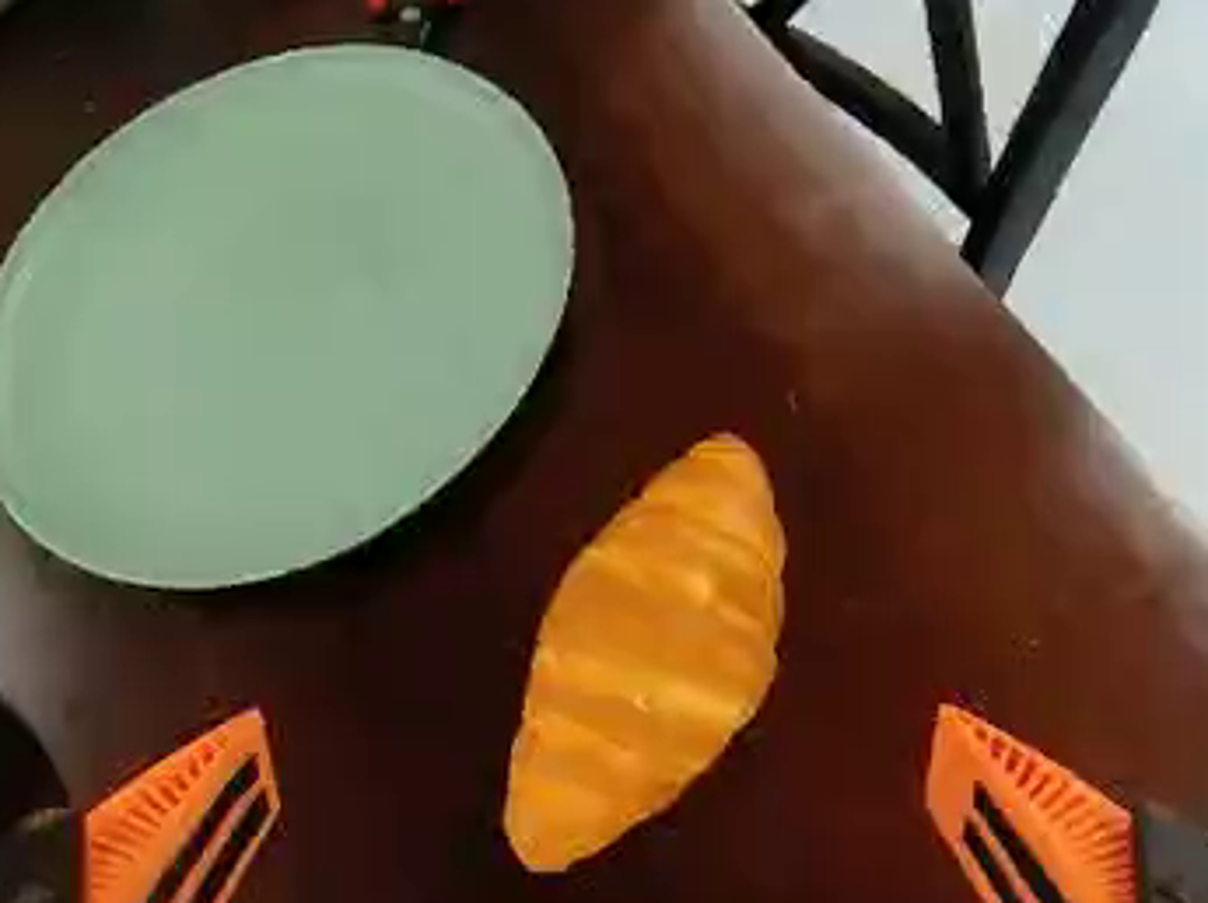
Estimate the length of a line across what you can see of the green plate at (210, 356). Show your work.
True size ≈ 25.3 cm
Edge pixels: (0, 497), (542, 136)
Size in pixels = √((542 − 0)² + (497 − 136)²) = 651 px
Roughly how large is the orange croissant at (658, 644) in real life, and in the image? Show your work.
True size ≈ 11.2 cm
Edge pixels: (509, 794), (779, 524)
Size in pixels = √((779 − 509)² + (794 − 524)²) = 382 px
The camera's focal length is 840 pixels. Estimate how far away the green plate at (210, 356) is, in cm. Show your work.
Distance = focal length × true size / size in pixels = 840 × 25.3 / 651 = 32.6 cm
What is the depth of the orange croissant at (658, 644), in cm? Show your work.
Distance = focal length × true size / size in pixels = 840 × 11.2 / 382 = 24.6 cm
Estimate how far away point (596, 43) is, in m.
0.373
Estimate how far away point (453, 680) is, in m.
0.279
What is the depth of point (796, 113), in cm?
33.9
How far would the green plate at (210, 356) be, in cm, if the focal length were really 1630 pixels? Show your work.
Distance = focal length × true size / size in pixels = 1630 × 25.3 / 651 = 63.3 cm
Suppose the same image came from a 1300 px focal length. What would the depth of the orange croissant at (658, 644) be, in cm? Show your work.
Distance = focal length × true size / size in pixels = 1300 × 11.2 / 382 = 38.1 cm
